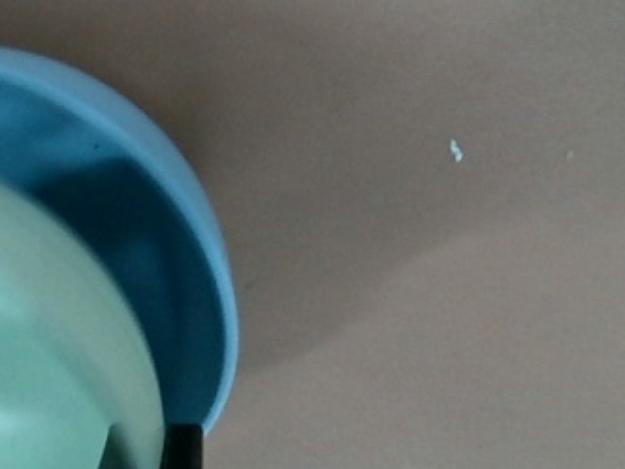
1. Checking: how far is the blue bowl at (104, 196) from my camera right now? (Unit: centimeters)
roughly 19.6 centimeters
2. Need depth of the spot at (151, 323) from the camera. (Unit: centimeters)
roughly 21.3 centimeters
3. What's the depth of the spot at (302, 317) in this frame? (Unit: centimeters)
roughly 23.7 centimeters
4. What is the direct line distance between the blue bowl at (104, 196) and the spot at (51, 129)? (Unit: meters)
roughly 0.025 meters
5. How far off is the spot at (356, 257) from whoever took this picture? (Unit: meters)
roughly 0.225 meters
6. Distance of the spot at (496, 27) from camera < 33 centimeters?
yes
